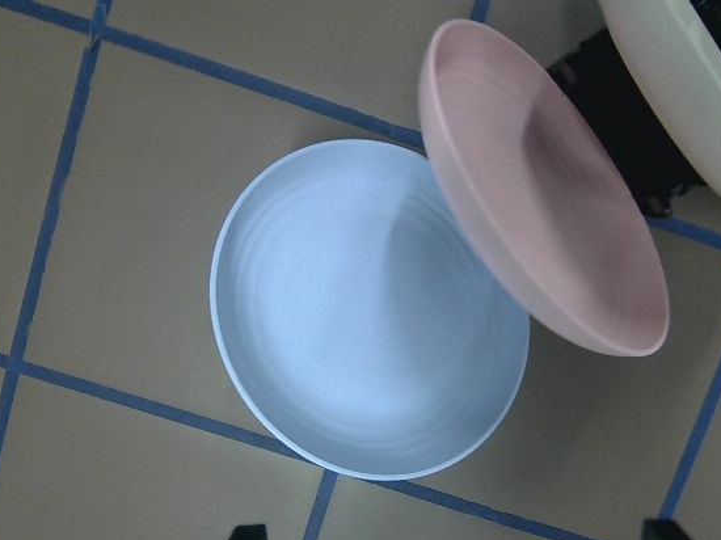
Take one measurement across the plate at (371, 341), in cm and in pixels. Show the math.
Physical size: about 21.7 cm
Opposite edges: (264, 171), (453, 461)
Size in pixels = sqrt((453 - 264)^2 + (461 - 171)^2) = 346 px
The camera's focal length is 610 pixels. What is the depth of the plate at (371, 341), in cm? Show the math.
Depth = focal length * physical size / size in pixels = 610 * 21.7 / 346 = 38.3 cm
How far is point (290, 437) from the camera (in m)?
0.377
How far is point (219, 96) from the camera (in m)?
0.394
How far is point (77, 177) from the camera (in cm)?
40.0
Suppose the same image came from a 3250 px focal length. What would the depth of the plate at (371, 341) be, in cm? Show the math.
Depth = focal length * physical size / size in pixels = 3250 * 21.7 / 346 = 203.8 cm
